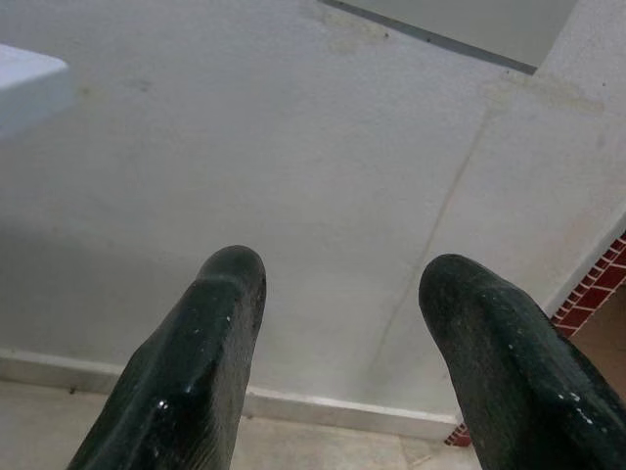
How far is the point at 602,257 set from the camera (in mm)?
674

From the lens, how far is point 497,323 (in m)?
0.069

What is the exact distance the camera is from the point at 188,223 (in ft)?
2.030

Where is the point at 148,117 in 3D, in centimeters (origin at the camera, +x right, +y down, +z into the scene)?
(-22.4, -15.4, 52.4)

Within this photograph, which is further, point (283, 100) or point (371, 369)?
point (371, 369)

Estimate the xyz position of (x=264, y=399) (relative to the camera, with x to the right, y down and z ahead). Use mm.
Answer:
(-115, 360, 864)

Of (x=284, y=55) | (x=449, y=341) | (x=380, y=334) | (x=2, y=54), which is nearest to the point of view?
(x=449, y=341)

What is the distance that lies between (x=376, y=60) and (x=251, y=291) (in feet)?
1.567

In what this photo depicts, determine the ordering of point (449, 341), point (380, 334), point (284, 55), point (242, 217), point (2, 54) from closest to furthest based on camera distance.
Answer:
1. point (449, 341)
2. point (2, 54)
3. point (284, 55)
4. point (242, 217)
5. point (380, 334)

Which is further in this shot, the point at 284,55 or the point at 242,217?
the point at 242,217

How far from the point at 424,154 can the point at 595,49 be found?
0.242 metres

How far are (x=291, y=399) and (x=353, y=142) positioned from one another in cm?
59.2

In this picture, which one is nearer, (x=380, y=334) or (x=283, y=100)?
(x=283, y=100)

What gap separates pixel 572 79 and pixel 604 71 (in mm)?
41

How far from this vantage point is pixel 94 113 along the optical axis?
0.518m

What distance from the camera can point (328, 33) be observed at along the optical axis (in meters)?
0.477

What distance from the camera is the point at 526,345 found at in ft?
0.209

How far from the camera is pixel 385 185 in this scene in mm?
597

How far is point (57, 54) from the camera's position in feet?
1.564

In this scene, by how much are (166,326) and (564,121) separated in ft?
2.092

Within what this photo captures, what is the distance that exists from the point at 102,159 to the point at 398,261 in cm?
48.2

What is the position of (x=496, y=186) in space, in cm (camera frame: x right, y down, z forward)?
(27.4, -7.2, 60.8)

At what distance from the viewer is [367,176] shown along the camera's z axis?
23.09 inches
